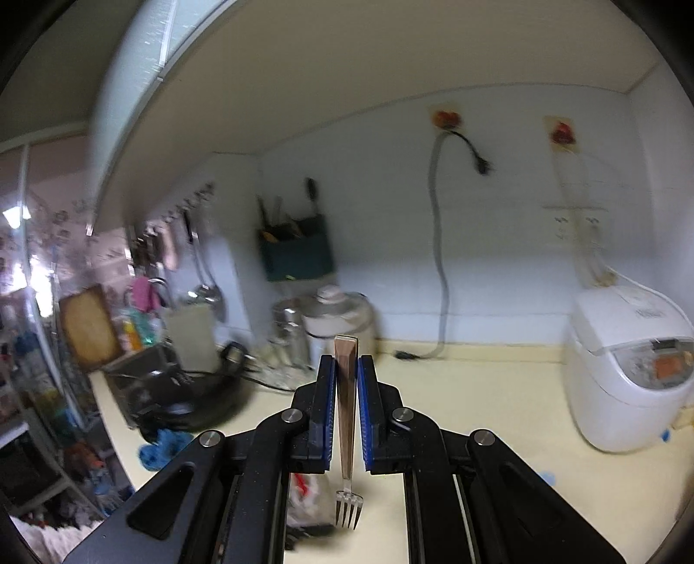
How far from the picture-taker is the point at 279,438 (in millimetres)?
67

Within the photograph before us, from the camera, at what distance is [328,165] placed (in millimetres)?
656

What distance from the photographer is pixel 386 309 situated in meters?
0.711

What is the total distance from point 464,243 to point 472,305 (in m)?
0.148

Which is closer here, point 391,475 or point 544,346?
point 391,475

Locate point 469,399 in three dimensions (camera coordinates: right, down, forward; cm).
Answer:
(26.2, 21.6, 48.2)

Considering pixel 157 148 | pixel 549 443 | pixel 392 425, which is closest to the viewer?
pixel 392 425

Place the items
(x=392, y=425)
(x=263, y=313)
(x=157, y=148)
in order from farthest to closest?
1. (x=263, y=313)
2. (x=157, y=148)
3. (x=392, y=425)

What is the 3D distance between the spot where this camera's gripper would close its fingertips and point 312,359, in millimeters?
500

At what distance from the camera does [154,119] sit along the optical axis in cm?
32.3

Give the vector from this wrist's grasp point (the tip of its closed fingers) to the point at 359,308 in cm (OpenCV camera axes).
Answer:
(3.8, -0.8, 48.9)

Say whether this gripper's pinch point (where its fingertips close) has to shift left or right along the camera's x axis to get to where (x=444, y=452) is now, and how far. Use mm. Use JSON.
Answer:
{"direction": "right", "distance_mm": 27}

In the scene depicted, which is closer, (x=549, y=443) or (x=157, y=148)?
(x=549, y=443)

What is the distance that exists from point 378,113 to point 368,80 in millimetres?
146

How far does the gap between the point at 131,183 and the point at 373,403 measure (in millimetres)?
907

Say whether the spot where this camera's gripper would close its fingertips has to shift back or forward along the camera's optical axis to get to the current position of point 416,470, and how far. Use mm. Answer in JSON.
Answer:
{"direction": "back", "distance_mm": 73}

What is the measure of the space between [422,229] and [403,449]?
0.587 m

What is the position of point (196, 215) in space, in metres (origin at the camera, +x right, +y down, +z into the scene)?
(-0.473, -0.260, 0.740)

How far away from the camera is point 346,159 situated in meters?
0.626

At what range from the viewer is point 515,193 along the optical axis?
45.2 centimetres

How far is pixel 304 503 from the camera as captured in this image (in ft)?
0.846

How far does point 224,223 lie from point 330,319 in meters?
0.408

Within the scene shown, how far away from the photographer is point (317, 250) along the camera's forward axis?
684 millimetres

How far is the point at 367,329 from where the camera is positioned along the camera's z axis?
2.135 feet

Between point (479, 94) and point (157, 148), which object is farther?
point (157, 148)

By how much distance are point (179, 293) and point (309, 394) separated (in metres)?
1.107

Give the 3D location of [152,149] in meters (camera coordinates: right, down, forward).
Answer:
(-0.451, -0.347, 0.439)
